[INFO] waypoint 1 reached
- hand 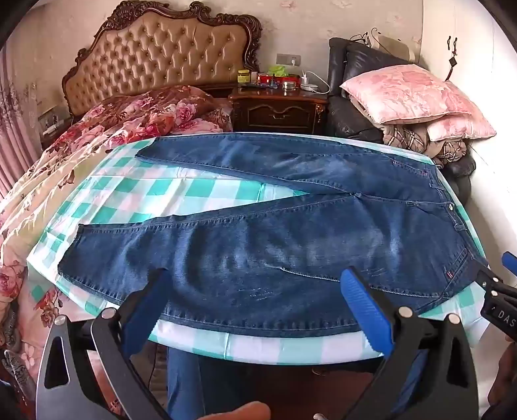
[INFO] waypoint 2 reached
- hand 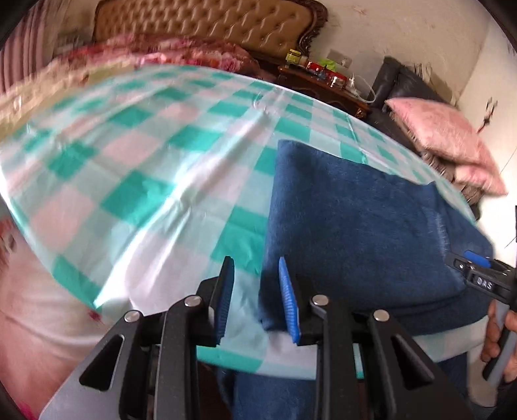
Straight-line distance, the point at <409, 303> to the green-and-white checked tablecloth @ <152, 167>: 0.283 m.
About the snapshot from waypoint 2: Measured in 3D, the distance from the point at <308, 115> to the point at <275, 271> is 0.342 m.
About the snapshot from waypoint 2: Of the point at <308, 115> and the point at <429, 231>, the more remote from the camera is the point at <308, 115>.
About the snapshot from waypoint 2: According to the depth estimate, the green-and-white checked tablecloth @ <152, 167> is 0.182 m from the camera.
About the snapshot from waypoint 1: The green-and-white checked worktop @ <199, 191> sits 0.412 m from the camera.
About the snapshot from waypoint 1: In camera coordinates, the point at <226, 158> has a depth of 0.484 m.
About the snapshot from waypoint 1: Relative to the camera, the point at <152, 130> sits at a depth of 0.784 m.
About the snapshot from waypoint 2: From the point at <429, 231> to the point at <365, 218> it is 0.131 m.
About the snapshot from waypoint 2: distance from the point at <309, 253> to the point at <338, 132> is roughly 0.300 m
